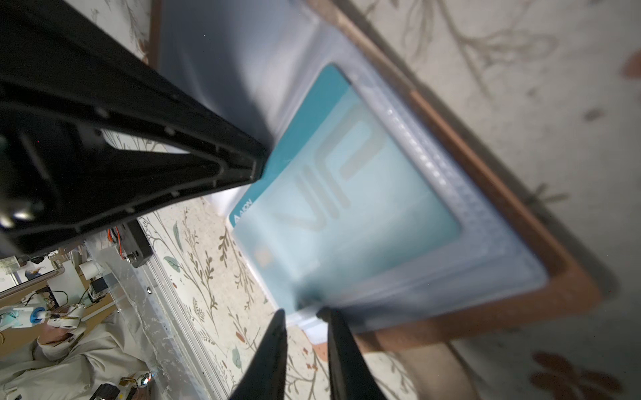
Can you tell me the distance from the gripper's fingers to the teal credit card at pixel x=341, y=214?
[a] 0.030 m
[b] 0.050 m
b

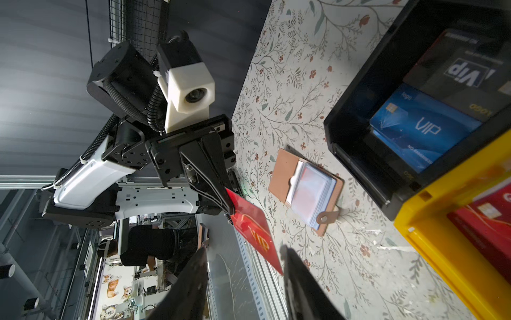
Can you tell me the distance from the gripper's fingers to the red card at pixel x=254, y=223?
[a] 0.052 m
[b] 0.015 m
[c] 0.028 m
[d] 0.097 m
a

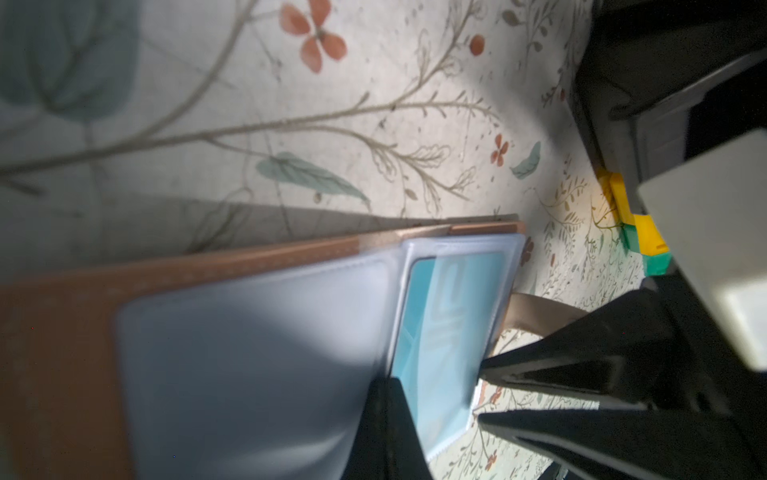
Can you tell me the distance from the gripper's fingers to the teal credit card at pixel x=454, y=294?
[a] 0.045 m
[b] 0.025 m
a

